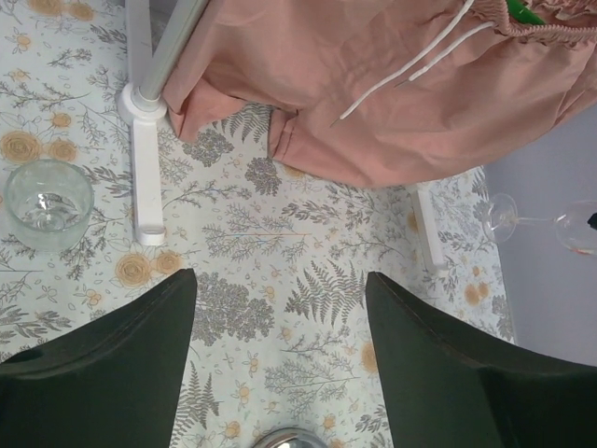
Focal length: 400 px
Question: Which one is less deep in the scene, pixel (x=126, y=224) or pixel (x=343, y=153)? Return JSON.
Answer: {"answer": "pixel (x=126, y=224)"}

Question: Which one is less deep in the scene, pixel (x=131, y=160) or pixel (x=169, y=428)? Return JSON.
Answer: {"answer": "pixel (x=169, y=428)"}

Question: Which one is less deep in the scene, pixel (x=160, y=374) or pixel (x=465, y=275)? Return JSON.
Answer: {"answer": "pixel (x=160, y=374)"}

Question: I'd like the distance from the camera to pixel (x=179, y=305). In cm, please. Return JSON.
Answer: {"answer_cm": 12.3}

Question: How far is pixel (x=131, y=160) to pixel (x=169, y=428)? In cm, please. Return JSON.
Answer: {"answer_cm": 43.3}

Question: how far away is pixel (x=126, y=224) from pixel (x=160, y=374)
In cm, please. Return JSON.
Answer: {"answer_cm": 40.4}

